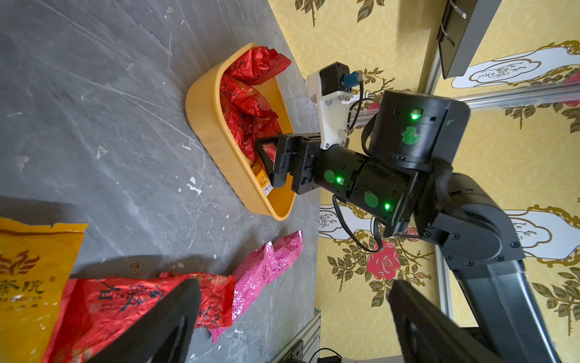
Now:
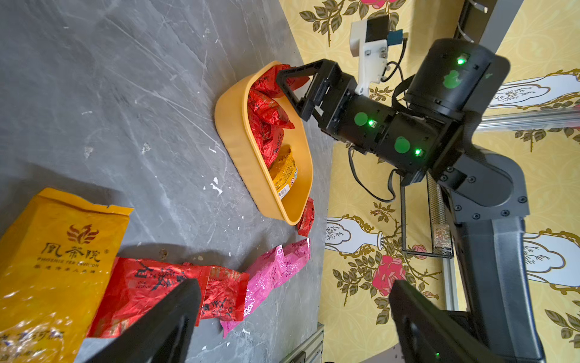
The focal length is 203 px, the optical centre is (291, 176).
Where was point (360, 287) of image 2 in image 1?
[355, 272]
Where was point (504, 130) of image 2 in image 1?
[495, 108]
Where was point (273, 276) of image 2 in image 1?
[264, 274]
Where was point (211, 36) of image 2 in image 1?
[174, 16]
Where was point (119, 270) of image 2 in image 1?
[78, 294]
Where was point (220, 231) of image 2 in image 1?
[201, 233]
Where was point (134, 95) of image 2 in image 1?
[79, 89]
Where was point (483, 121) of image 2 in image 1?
[474, 99]
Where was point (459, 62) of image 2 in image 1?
moved
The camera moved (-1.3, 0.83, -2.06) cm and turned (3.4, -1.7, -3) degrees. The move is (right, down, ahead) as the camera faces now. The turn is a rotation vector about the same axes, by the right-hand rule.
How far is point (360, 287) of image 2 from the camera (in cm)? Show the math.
Same point in image 1: (355, 272)
Lens distortion: small, but non-square pixels can throw off triangulation
Depth ≈ 74.7 cm
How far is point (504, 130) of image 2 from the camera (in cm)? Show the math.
Same point in image 1: (495, 108)
Lens distortion: small
With the camera's turn undone = (495, 108) rotated by (-3.4, 1.7, 3) degrees = (507, 130)
Disparity in x = 507 - 504 = 3 px, too small to triangulate
Depth ≈ 73.2 cm
